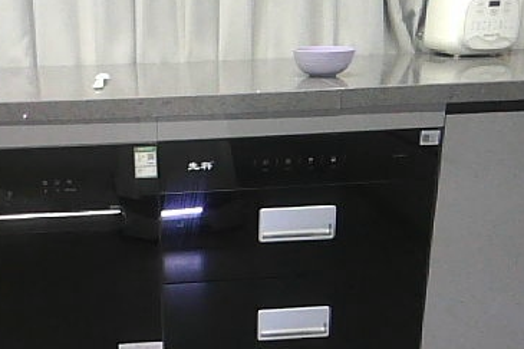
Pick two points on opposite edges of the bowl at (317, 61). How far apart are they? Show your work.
True size ~ 11.8 cm
Edges: (295, 61), (351, 61)
Size in the image = 351 - 295 = 56 px
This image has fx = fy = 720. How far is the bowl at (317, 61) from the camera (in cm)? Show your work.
Distance from the camera = focal length * true size / size in the image = 720 * 11.8 / 56 = 151.7 cm
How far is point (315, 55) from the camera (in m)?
1.52
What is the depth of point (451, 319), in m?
1.64
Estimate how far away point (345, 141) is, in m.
1.46
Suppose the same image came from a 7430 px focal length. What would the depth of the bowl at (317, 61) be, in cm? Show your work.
Distance from the camera = focal length * true size / size in the image = 7430 * 11.8 / 56 = 1565.6 cm
